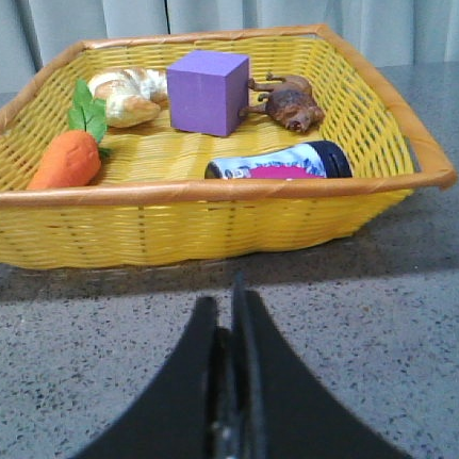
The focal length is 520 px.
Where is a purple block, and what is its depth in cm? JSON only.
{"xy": [207, 80], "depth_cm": 46.0}
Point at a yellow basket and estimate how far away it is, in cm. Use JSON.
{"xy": [150, 211], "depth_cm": 25.4}
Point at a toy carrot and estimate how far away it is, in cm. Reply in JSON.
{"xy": [69, 161], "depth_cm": 37.7}
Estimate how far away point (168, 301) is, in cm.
27.6
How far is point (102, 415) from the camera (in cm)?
21.2
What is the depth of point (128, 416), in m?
0.071
